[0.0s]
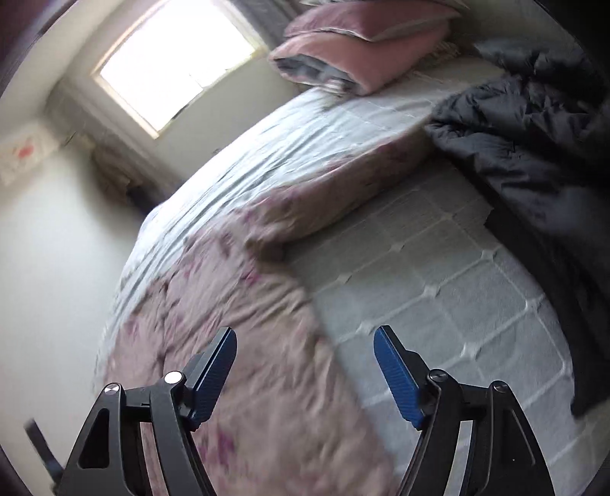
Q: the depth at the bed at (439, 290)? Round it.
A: 19 centimeters
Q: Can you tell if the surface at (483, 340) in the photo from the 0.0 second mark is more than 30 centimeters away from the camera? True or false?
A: false
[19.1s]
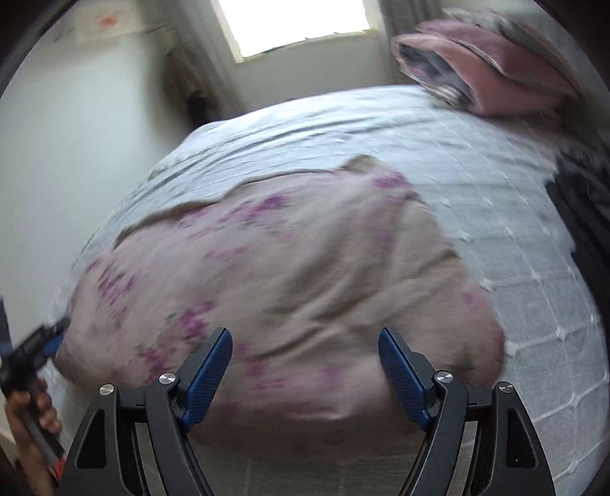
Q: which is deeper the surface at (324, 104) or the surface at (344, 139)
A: the surface at (324, 104)
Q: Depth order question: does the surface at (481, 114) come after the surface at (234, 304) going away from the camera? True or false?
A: true
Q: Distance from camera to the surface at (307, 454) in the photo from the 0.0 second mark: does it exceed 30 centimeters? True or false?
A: false
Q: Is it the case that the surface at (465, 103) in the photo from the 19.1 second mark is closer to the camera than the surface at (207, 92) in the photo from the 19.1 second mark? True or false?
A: true
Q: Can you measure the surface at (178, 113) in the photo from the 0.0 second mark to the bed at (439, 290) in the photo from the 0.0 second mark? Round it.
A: 268 centimeters
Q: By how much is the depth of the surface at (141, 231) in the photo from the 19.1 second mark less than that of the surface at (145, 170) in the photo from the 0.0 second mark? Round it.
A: 158 centimeters
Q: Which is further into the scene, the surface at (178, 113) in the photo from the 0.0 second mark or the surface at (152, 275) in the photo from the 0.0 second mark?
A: the surface at (178, 113) in the photo from the 0.0 second mark
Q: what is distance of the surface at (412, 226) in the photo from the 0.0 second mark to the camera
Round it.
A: 25 centimeters
